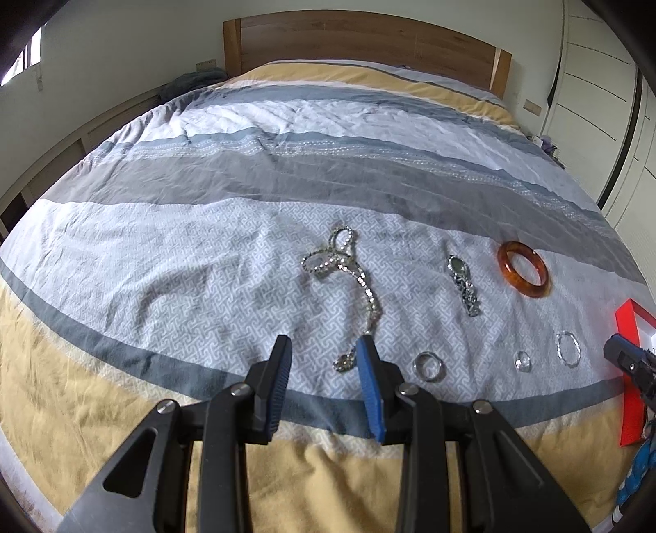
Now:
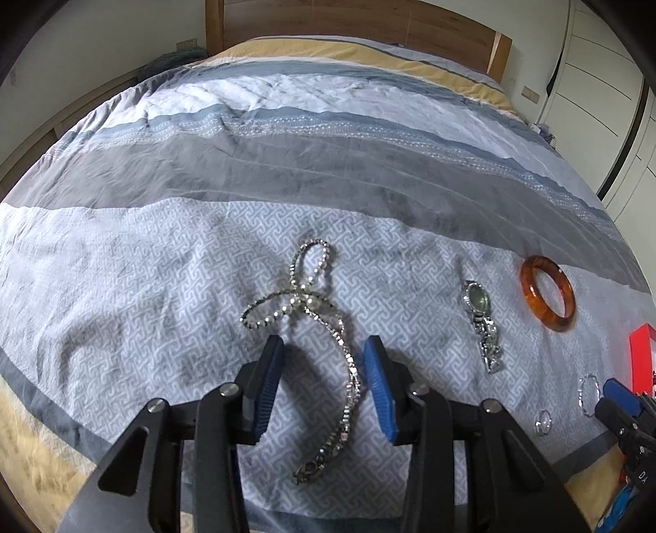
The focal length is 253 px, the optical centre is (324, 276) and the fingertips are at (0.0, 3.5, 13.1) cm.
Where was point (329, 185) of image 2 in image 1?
[351, 193]
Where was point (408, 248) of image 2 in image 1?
[406, 232]
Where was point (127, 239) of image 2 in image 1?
[201, 223]
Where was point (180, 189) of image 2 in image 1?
[237, 192]
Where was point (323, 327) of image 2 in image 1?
[351, 275]
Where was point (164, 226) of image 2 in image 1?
[232, 216]
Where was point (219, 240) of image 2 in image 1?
[278, 225]
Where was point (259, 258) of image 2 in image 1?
[306, 236]
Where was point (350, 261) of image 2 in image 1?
[367, 240]
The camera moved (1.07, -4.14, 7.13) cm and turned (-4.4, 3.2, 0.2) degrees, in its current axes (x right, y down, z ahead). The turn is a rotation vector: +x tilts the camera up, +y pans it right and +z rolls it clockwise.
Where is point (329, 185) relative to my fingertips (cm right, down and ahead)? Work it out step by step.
In image 1: (351, 193)
Lens distortion: too large to triangulate
Depth by eye ≈ 19.4 cm
Right of the camera ≈ 0.4 cm
Down from the camera ≈ -7.3 cm
From the fingertips = (right, down, depth) - fingertips = (0.4, -7.3, 19.4) - (0.0, 3.5, 13.1) = (0.4, -10.8, 6.3) cm
Would the fingertips close on that exact spot? no
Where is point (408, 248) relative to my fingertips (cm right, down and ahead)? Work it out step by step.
In image 1: (406, 232)
Lens distortion: small
Corrected for the turn = (406, 232) rotated by (4.4, -3.2, -0.2) degrees = (392, 212)
Parallax in y = 212 - 248 = -36 px
Pixels from centre = 212 - 276 = -64 px
Depth = (focal length · move down - pixels from centre · move ahead) / parallax = (253 · (-4.14) - (-64) · 7.13) / (-36) = (-1047.42 - (-456.32)) / (-36) = -591.1 / (-36) = 16.4 cm
Right of the camera ≈ 5.7 cm
Down from the camera ≈ -1.9 cm
From the fingertips = (right, down, depth) - fingertips = (5.7, -1.9, 16.4) - (0.0, 3.5, 13.1) = (5.7, -5.4, 3.3) cm
Would the fingertips close on that exact spot? no
